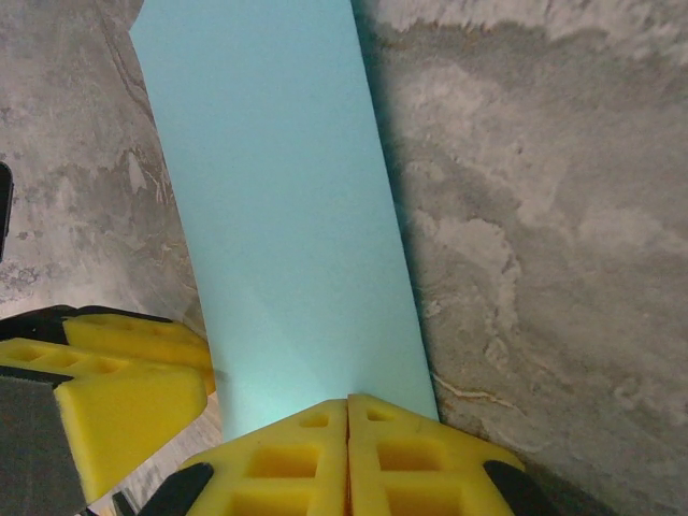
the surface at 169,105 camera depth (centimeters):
13
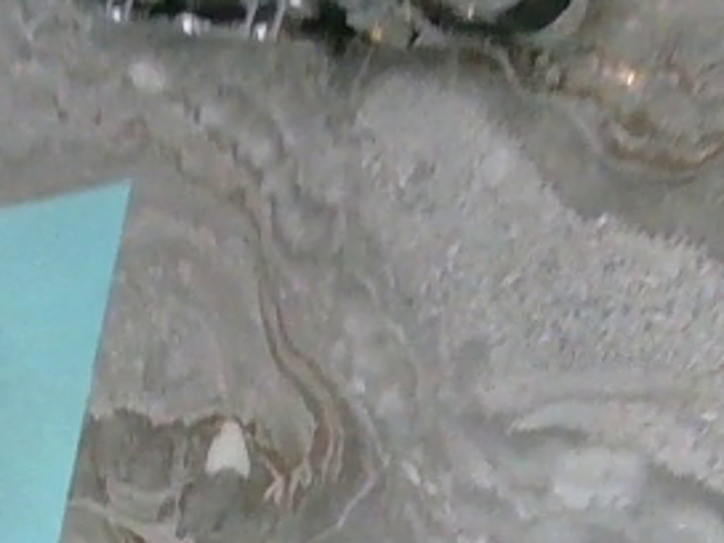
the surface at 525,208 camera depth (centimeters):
28
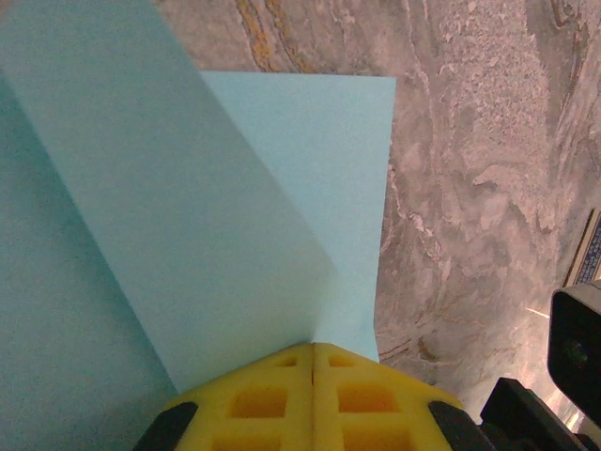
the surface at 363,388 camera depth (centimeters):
7
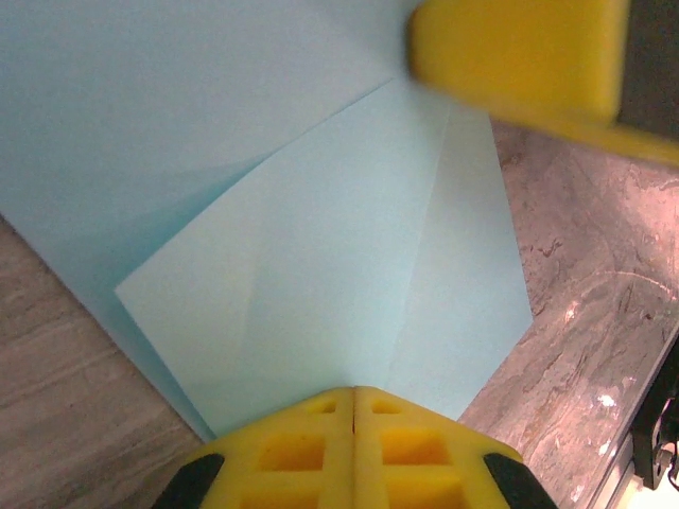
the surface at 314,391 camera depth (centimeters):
9
